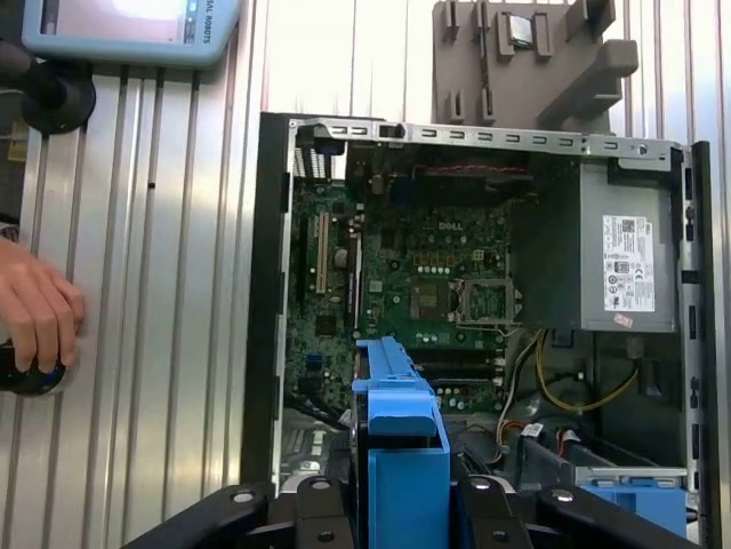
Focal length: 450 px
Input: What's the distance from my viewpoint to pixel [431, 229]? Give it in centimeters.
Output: In this image, the depth of pixel [431, 229] is roughly 50.1 centimeters.
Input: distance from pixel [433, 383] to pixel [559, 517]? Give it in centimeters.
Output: The distance from pixel [433, 383] to pixel [559, 517] is 36.8 centimeters.
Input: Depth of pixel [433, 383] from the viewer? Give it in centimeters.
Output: Seen from the camera, pixel [433, 383] lies at a depth of 47.1 centimeters.
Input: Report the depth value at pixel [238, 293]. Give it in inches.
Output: The camera sees pixel [238, 293] at a depth of 19.7 inches.
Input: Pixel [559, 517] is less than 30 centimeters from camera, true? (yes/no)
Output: yes
